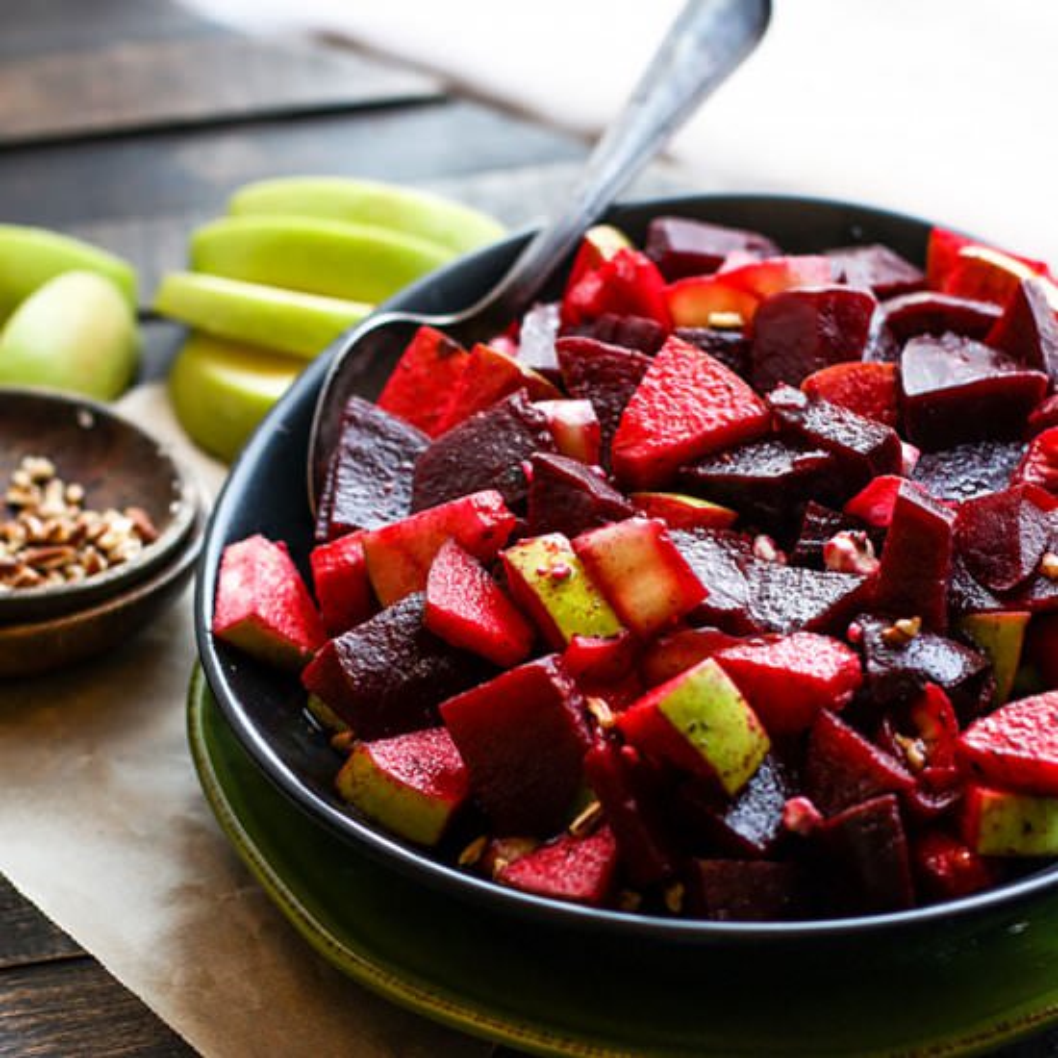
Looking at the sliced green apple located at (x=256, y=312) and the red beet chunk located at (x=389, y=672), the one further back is the sliced green apple.
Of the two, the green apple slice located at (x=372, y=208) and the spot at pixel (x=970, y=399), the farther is the green apple slice located at (x=372, y=208).
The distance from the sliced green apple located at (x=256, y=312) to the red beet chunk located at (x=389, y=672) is 6 in.
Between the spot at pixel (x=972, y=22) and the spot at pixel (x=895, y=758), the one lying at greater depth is the spot at pixel (x=972, y=22).
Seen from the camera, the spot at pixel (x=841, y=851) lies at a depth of 15 in.
